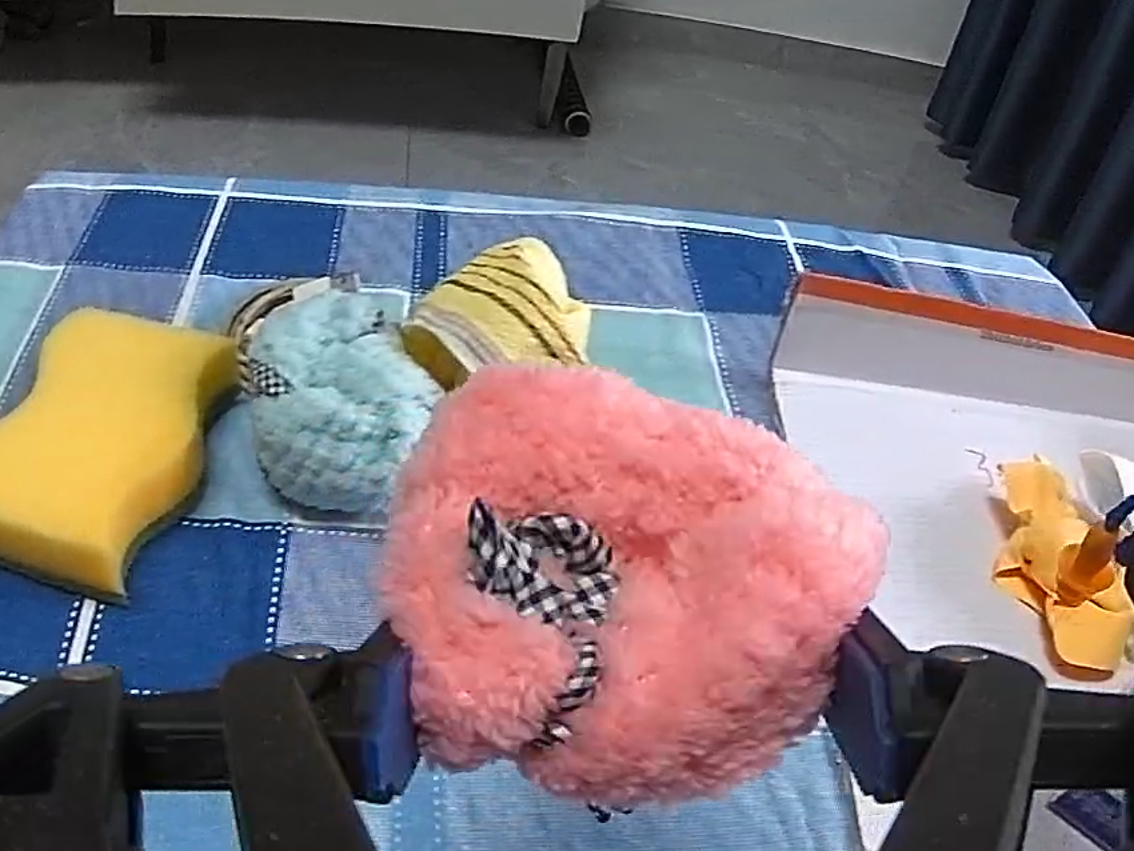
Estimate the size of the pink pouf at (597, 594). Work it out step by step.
Real span ~ 5.8 cm
Edge pixels: (388, 521), (835, 678)
Span in pixels = sqrt((835 - 388)**2 + (678 - 521)**2) = 474 px
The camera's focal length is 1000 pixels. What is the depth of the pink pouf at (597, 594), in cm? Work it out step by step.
Depth = focal length * real span / span in pixels = 1000 * 5.8 / 474 = 12.2 cm
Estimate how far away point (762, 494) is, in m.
0.121
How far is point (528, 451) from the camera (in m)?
0.126
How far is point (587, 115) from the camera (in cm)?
132.2
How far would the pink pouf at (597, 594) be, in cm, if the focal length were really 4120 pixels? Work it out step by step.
Depth = focal length * real span / span in pixels = 4120 * 5.8 / 474 = 50.4 cm
